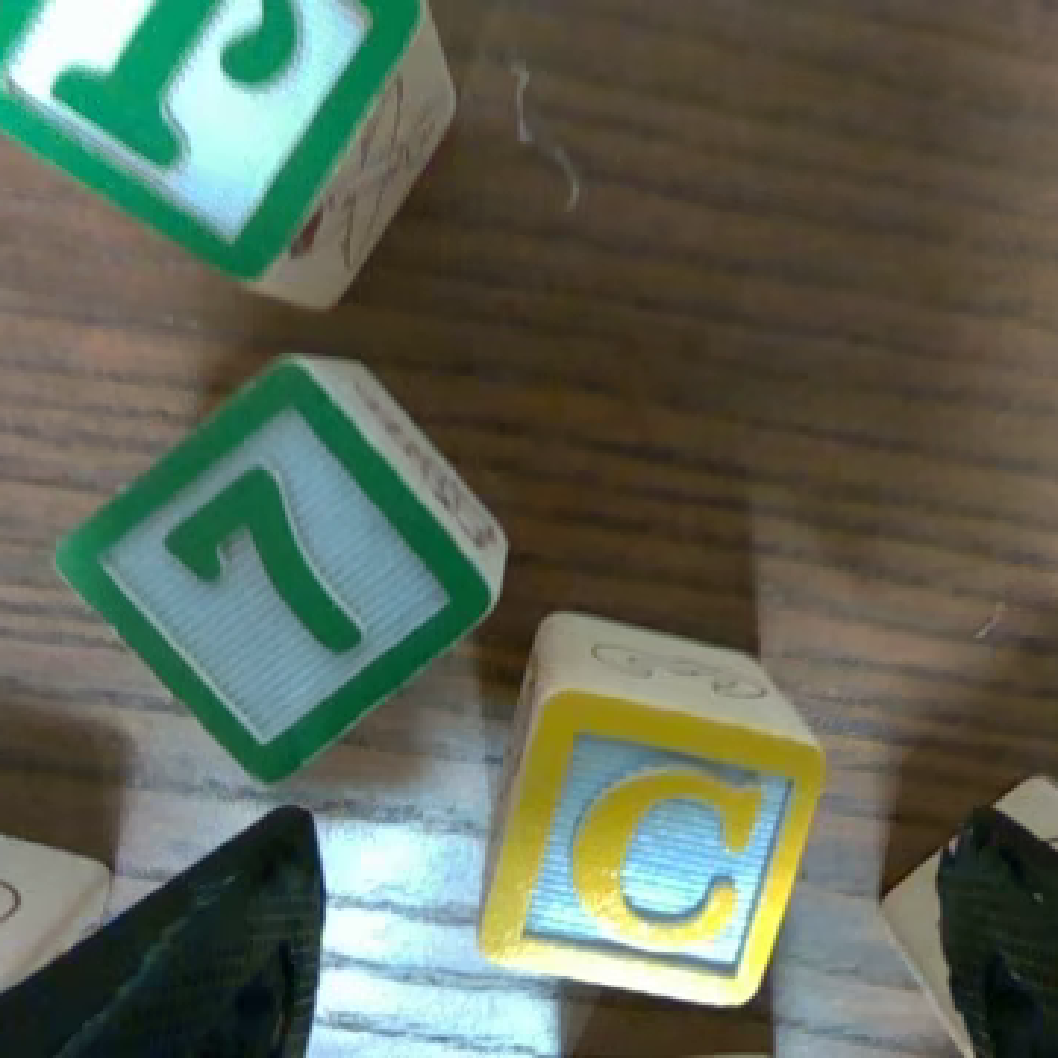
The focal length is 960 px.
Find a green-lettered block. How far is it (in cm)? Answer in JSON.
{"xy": [289, 562], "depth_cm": 8.6}
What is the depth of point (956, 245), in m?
0.118
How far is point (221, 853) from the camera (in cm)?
8.1
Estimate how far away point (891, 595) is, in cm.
12.4
